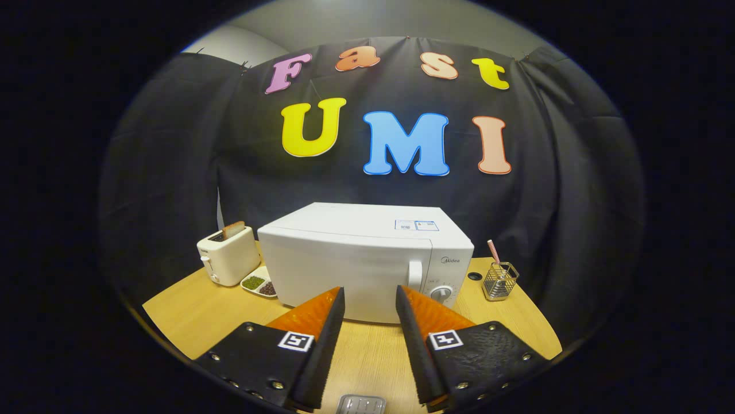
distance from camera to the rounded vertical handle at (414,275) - 0.259m
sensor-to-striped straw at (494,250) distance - 0.414m
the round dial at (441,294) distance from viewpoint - 0.284m
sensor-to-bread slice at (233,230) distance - 0.484m
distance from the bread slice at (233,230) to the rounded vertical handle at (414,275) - 0.559m
